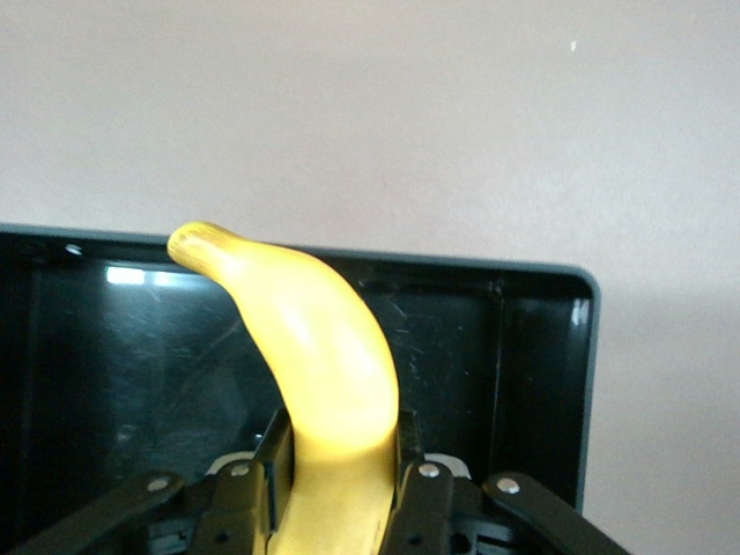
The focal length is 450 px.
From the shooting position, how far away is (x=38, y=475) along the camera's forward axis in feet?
0.925

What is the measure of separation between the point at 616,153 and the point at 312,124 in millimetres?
201

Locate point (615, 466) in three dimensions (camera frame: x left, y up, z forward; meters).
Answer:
(-0.160, -0.122, 0.294)

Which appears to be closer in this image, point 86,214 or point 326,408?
point 326,408

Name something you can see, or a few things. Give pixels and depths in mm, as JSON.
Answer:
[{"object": "banana", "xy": [318, 347], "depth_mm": 139}]

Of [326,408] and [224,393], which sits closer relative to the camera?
[326,408]

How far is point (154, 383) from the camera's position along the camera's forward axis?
282 millimetres

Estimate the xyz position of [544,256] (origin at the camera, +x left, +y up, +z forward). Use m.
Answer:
(-0.111, 0.017, 0.292)

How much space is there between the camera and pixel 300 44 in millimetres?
286

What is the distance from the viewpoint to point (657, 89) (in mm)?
295

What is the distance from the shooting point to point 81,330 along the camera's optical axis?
0.282 m

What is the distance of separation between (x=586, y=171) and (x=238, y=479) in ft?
0.915

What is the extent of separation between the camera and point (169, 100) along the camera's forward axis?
11.17 inches

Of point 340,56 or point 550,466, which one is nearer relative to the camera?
point 550,466

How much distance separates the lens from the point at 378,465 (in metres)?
0.144

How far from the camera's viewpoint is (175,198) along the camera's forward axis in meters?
0.284

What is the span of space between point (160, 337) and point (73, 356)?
5.7 centimetres

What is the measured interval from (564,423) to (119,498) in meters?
0.199
